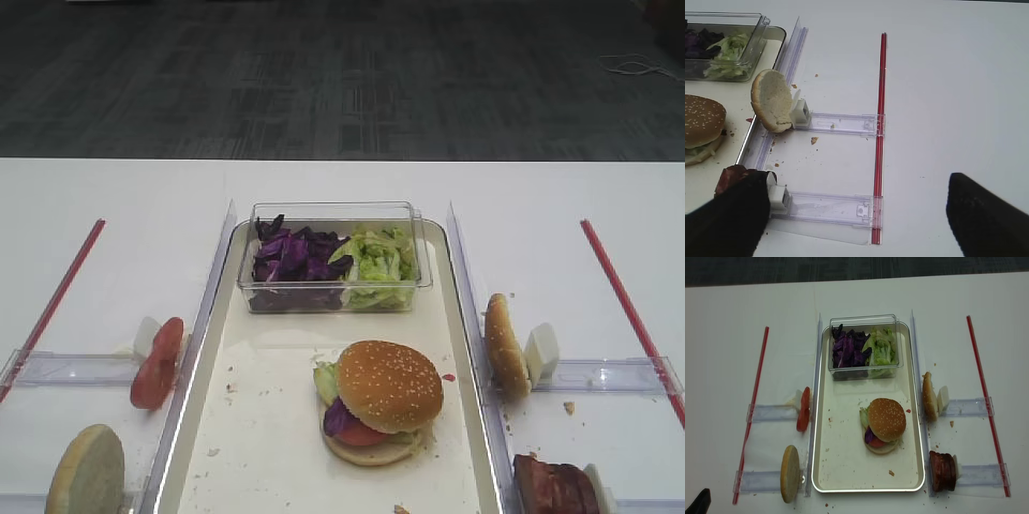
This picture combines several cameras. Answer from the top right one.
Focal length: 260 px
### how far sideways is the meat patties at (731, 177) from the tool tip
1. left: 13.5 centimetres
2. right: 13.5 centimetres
1

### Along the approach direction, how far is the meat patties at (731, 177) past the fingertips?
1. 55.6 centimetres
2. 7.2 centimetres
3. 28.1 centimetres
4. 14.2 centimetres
4

